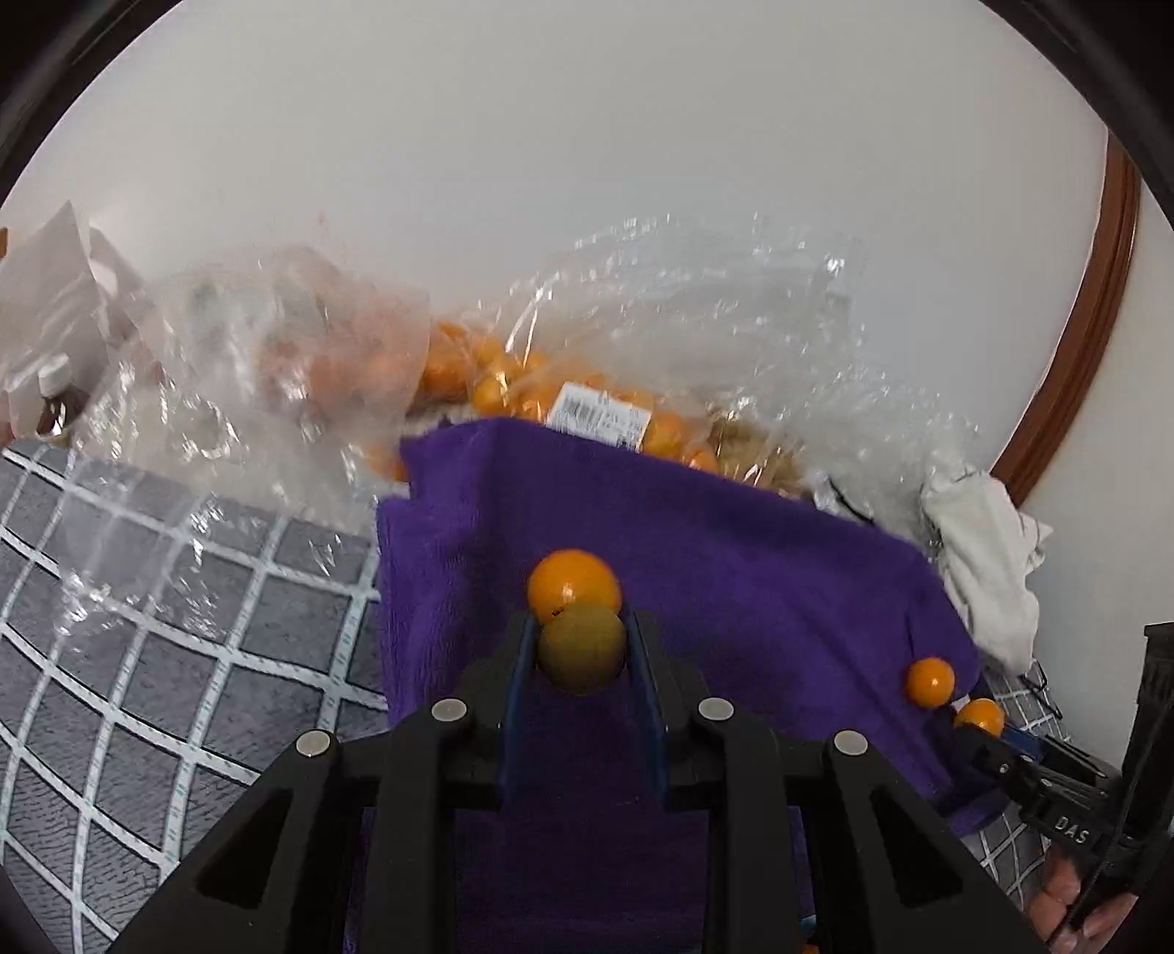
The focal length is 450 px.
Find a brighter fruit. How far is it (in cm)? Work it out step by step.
Position in the image: (574, 587)
Endpoints: (526, 590), (615, 577)
Size in pixels = sqrt((615 - 526)**2 + (590 - 577)**2) = 90 px
Actual size ~ 3.2 cm
Distance = focal length * actual size / size in pixels = 450 * 3.2 / 90 = 16.0 cm
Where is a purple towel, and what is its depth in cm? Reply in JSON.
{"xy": [734, 558], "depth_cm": 24.2}
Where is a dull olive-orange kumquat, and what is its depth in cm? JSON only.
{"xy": [581, 647], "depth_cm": 11.2}
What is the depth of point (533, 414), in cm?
26.4
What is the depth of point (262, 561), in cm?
14.2
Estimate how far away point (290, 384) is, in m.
0.170
